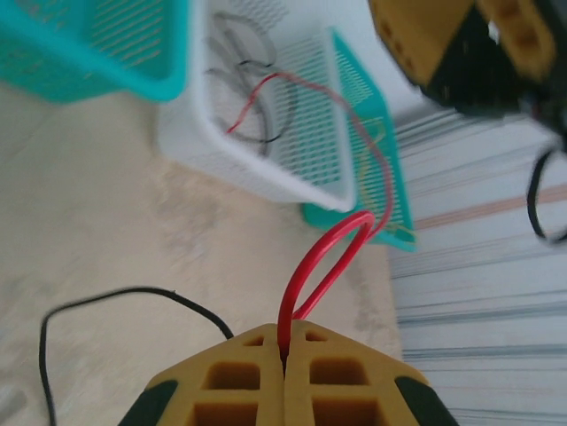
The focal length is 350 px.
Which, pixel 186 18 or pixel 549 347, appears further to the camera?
pixel 549 347

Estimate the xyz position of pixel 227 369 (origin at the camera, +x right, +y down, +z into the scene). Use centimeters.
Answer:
(-1.1, 3.3, 7.2)

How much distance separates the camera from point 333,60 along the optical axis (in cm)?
50.8

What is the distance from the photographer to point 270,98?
52.4 centimetres

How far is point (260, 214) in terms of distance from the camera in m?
0.45

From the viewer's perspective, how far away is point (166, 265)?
31.1cm

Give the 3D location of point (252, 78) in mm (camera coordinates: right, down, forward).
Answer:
(-39, -192, 502)

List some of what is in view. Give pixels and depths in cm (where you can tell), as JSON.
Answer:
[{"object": "red cable", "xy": [323, 261]}, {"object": "black cable", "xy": [135, 289]}, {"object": "white basket", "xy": [267, 133], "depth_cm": 49.5}]

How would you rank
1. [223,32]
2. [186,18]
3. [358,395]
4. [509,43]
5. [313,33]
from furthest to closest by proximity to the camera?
1. [313,33]
2. [223,32]
3. [186,18]
4. [509,43]
5. [358,395]

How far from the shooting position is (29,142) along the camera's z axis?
0.24 m

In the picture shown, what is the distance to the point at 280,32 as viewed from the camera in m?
0.54

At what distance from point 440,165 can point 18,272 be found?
0.88m

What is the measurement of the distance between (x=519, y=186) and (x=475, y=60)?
705 millimetres

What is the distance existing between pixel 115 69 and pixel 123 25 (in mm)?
113

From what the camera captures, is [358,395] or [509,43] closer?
[358,395]

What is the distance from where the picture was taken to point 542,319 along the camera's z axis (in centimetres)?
67.0

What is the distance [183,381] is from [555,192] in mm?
883

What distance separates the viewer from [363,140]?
0.73m
